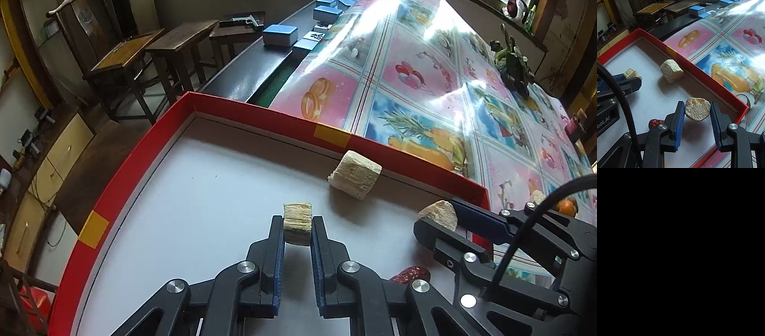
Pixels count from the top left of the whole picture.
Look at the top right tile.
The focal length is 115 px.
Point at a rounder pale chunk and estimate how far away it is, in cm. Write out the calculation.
Location: (697, 109)
Edges: (696, 122), (698, 97)
Apparent span = √((698 − 696)² + (122 − 97)²) = 25 px
Real span ≈ 2.6 cm
Depth = focal length × real span ÷ apparent span = 115 × 2.6 ÷ 25 = 12.0 cm
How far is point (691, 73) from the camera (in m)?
0.162
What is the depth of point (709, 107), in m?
0.115
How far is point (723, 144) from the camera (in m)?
0.064
